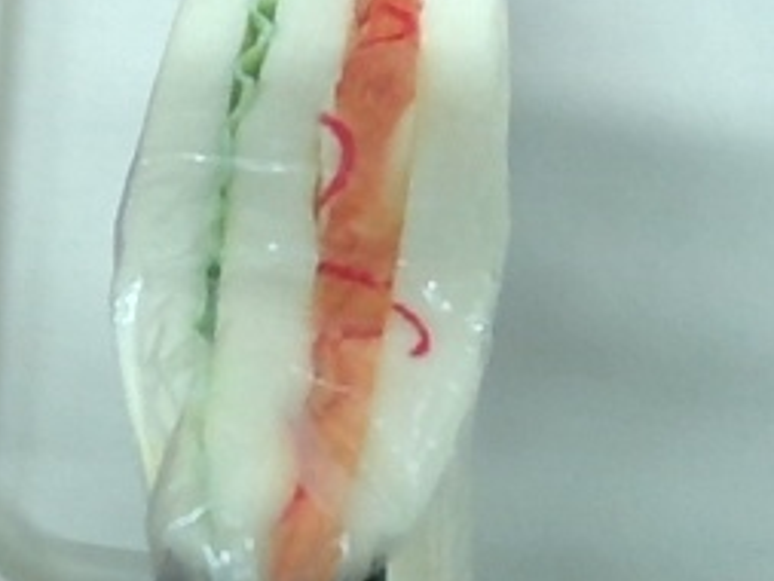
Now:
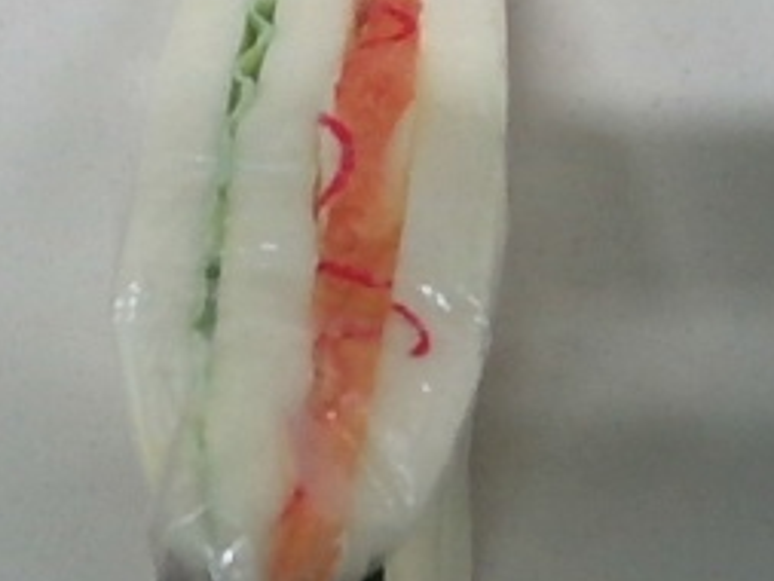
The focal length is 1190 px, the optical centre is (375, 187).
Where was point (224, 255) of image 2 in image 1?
moved
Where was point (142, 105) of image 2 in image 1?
hidden
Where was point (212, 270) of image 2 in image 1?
moved
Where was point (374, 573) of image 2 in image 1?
on the gripper
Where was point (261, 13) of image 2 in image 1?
moved
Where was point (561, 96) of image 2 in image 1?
[654, 149]
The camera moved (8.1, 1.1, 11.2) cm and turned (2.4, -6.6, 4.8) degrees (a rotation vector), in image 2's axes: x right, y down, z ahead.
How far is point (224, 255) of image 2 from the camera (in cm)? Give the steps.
Match in image 1: it moved, so can't triangulate
Estimated depth ~ 15.0 cm
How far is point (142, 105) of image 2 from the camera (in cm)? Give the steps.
Match in image 1: hidden, so can't triangulate
Estimated depth ~ 21.4 cm
